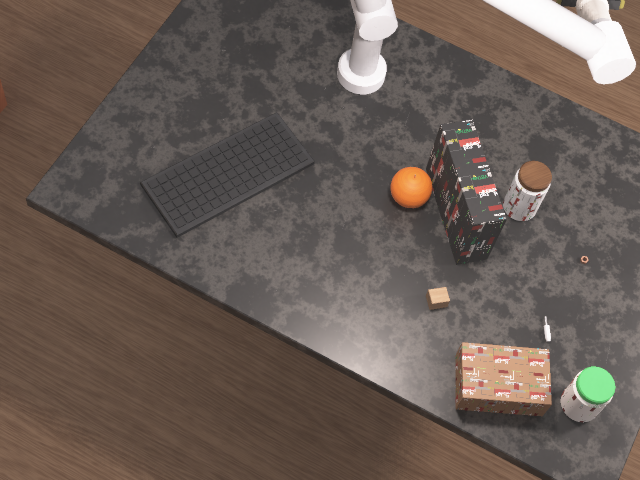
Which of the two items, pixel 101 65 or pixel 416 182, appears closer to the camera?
pixel 416 182

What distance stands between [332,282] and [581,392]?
47.4 cm

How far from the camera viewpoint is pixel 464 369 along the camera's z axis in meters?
1.89

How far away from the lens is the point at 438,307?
6.555 ft

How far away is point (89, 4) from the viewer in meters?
3.02

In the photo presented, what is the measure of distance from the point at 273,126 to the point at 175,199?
0.803 ft

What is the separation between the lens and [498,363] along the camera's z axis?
6.227ft

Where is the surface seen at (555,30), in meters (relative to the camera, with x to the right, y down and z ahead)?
(0.390, -0.347, 1.854)

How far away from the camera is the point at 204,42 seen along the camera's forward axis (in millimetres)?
2231

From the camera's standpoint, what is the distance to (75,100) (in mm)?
2878

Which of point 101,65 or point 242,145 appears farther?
point 101,65

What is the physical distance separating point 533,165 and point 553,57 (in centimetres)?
115.3

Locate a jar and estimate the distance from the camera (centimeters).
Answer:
[587,394], 184.2 centimeters

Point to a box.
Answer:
[465,192]

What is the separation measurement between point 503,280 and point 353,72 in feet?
1.65

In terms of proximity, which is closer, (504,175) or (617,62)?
(617,62)

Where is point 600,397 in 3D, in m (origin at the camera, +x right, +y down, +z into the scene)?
(0.461, 0.259, 1.842)

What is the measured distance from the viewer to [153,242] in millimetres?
2015

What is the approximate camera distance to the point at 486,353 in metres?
1.91
